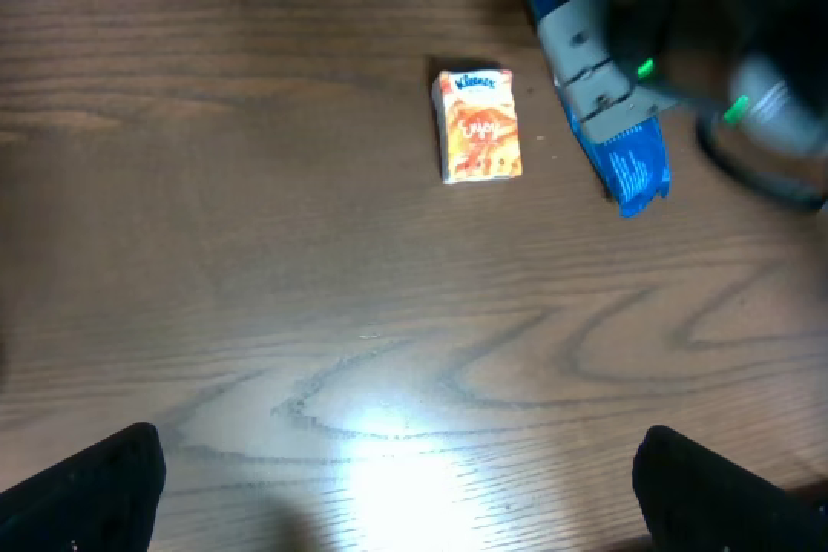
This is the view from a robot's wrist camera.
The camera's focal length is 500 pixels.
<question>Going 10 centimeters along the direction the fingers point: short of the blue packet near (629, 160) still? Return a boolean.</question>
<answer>True</answer>
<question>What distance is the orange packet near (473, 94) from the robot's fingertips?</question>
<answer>roughly 0.291 meters</answer>
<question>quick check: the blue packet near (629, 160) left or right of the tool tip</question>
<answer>Right, I think.</answer>
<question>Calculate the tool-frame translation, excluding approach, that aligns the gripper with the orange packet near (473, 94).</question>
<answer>Move 0.052 meters right and 0.036 meters up.</answer>
